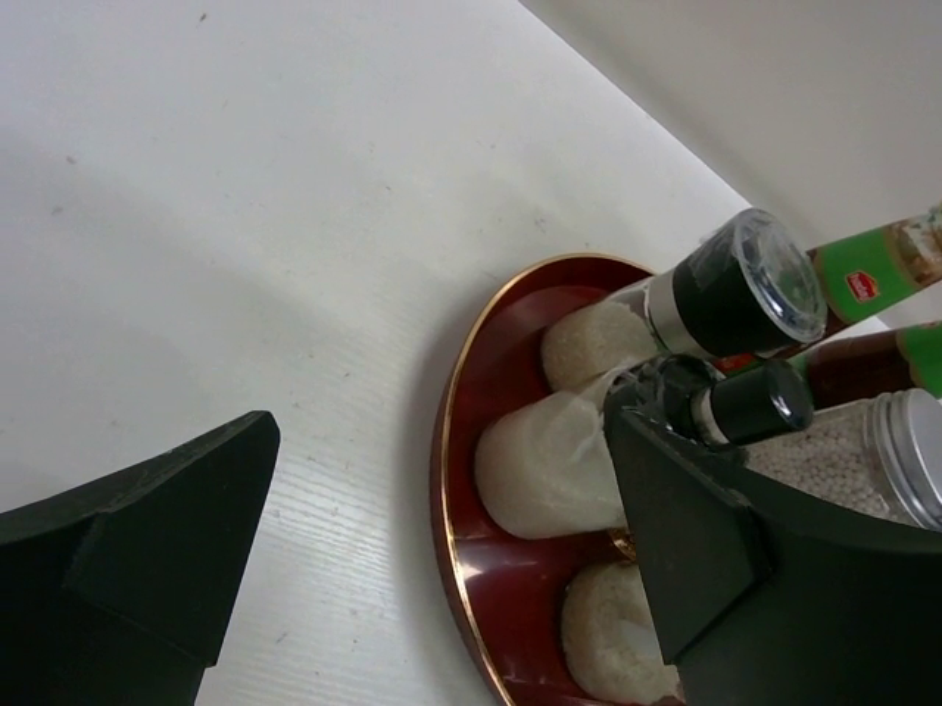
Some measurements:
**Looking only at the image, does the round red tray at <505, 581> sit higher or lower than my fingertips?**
Lower

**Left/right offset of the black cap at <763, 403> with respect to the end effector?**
10.1 centimetres right

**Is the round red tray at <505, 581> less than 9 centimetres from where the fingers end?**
Nope

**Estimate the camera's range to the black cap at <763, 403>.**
~18.2 centimetres

